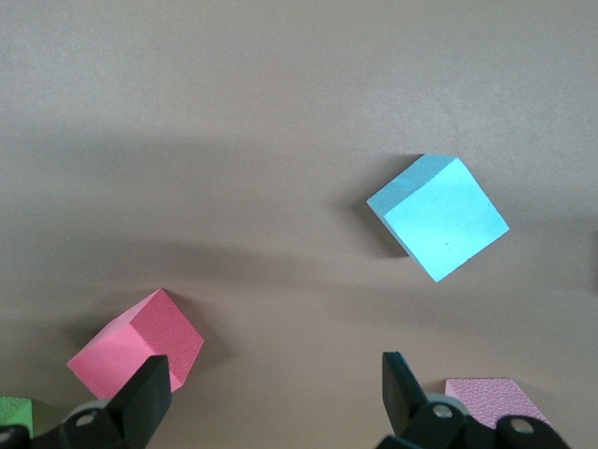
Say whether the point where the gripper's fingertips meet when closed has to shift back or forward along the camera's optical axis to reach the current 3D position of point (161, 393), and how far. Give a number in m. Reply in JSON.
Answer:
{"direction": "back", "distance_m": 0.025}

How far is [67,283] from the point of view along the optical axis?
0.992 feet

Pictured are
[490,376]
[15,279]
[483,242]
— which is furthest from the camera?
[490,376]

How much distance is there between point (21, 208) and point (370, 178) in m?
0.28

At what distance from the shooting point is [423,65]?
263 mm

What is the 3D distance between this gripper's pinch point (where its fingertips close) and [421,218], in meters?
0.13

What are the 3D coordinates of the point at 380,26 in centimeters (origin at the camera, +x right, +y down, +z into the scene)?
(5.7, -14.2, 25.7)

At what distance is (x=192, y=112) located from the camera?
0.887 feet

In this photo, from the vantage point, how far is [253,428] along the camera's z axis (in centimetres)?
33.8

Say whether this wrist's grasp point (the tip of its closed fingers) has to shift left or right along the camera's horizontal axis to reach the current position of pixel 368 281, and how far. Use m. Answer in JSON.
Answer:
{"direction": "right", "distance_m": 0.067}

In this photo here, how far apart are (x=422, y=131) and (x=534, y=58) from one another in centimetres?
9.4

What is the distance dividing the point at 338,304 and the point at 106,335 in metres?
0.18

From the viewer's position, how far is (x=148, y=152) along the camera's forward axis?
0.909 ft

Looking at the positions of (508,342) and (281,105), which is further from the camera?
(508,342)

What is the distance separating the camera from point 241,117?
0.890 feet

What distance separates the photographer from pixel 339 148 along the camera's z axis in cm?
27.7

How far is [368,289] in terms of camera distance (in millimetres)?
305

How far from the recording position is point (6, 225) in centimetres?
29.0

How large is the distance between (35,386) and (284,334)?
23.3 centimetres

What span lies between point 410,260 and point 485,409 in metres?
0.13

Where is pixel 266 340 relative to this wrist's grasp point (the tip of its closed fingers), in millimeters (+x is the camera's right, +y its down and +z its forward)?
(-19, 41, 152)

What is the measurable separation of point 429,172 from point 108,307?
0.28 meters

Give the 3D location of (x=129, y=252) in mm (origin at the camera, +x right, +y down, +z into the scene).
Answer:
(-141, 21, 296)

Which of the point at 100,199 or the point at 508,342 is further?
the point at 508,342

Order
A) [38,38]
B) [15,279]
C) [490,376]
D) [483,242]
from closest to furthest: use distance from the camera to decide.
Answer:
1. [483,242]
2. [38,38]
3. [15,279]
4. [490,376]

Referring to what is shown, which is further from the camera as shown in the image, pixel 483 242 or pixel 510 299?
pixel 510 299

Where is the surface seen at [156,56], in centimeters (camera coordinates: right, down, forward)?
(-10.5, -12.3, 26.1)
